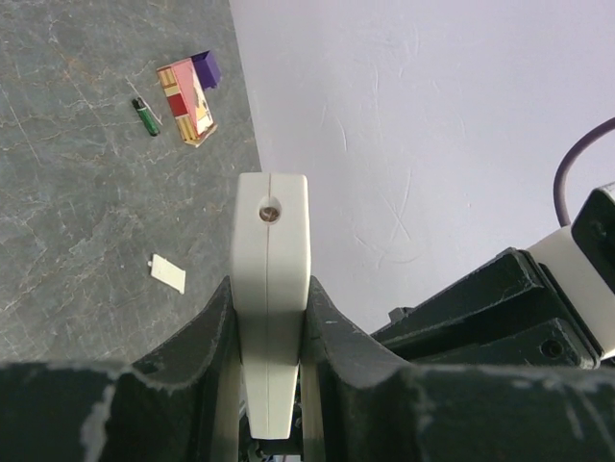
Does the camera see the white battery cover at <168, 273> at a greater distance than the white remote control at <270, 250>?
Yes.
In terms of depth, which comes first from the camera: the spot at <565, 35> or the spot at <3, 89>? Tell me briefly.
Closer: the spot at <3, 89>
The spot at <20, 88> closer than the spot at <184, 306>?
Yes.
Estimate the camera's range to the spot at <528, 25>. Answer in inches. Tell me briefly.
28.7 inches.
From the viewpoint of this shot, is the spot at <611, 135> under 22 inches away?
No.
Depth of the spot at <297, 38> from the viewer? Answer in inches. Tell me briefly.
Maybe 31.7 inches.
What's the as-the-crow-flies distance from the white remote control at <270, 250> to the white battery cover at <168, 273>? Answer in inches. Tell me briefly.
Straight line: 14.1 inches.
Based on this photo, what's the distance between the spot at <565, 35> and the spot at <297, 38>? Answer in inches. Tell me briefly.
Straight line: 18.1 inches.
